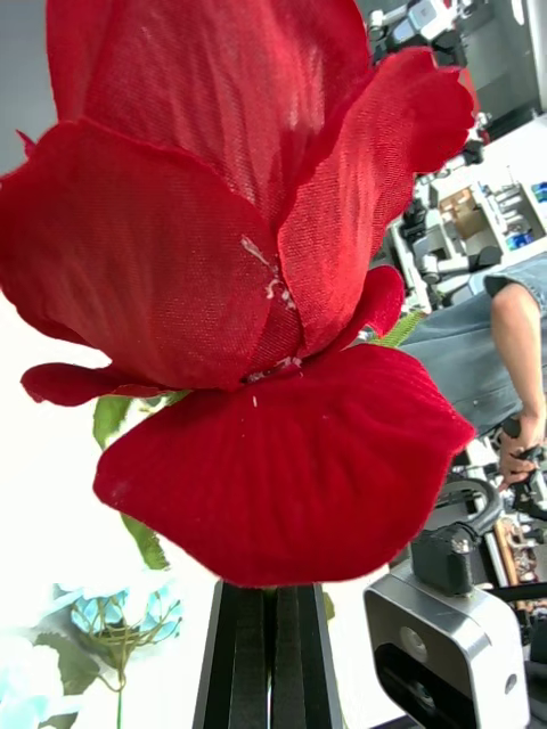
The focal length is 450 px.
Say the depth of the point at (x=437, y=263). 2167mm
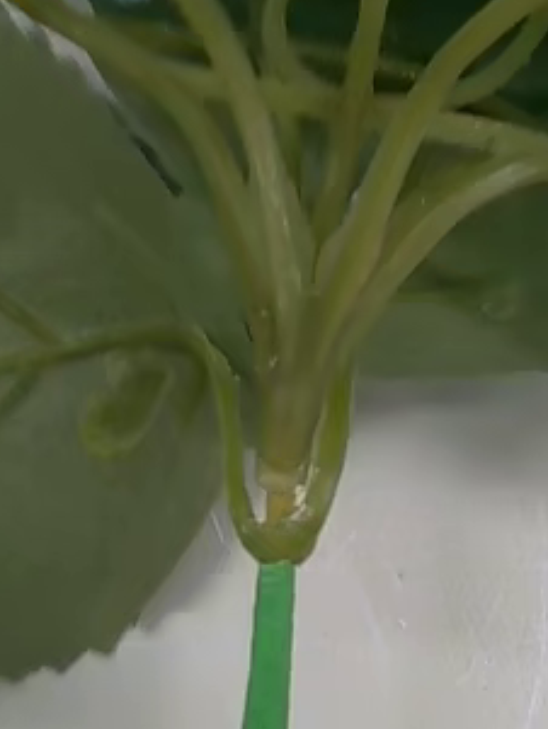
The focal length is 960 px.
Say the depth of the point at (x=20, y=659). 121mm
